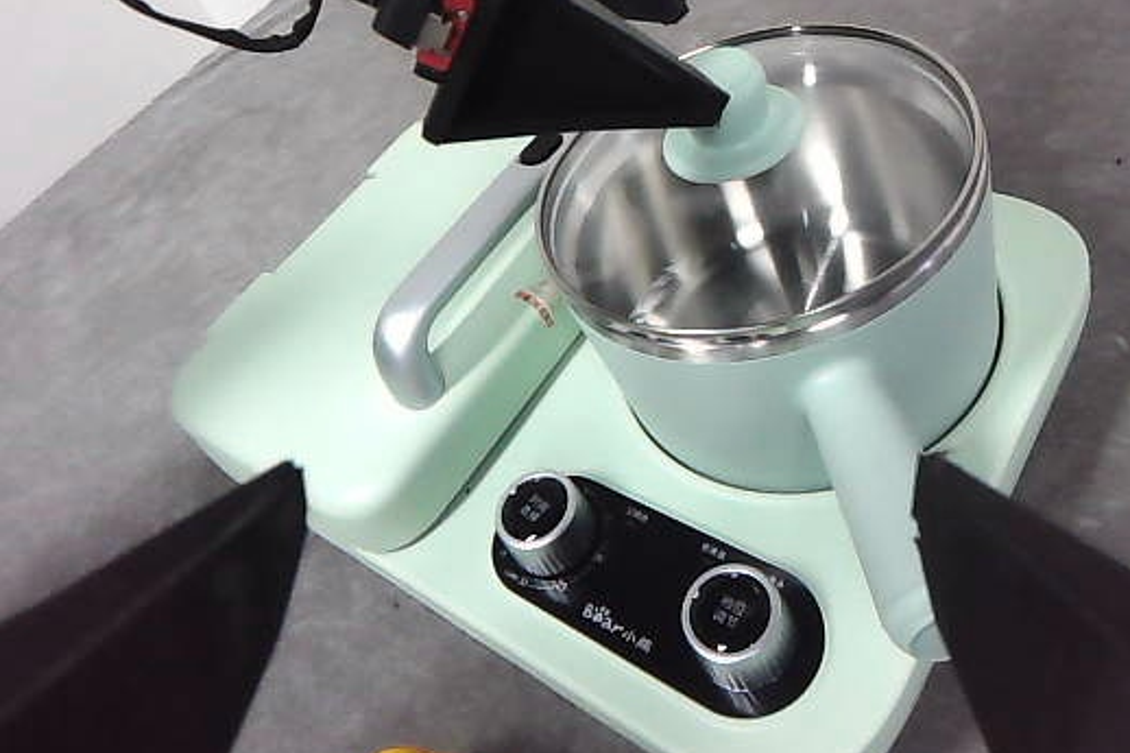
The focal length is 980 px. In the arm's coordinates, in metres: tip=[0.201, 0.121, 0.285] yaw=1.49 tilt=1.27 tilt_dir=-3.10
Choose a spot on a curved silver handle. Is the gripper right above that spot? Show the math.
Curved silver handle: pixel (409, 367)
Where the gripper would land: below the picture
Offset right in the picture ≈ -0.139 m
Offset up in the picture ≈ 0.193 m
Picture right, in the arm's axes = (cos(yaw), sin(yaw)) = (cos(1.49), sin(1.49)) = (0.081, 0.997)
Picture up, in the arm's axes = (-sin(yaw), cos(yaw)) = (-0.997, 0.081)
Move = offset right * picture right + offset up * picture up = -0.139 * (0.081, 0.997) + 0.193 * (-0.997, 0.081) = (-0.204, -0.123) m
Target = tip + move = (0.201, 0.121) + (-0.204, -0.123) = (-0.003, -0.002) m
Distance to move = sqrt((-0.204)^2 + (-0.123)^2) = 0.238 m
Lined up (within 0.02 m)? 0.238 >= 0.02, so no
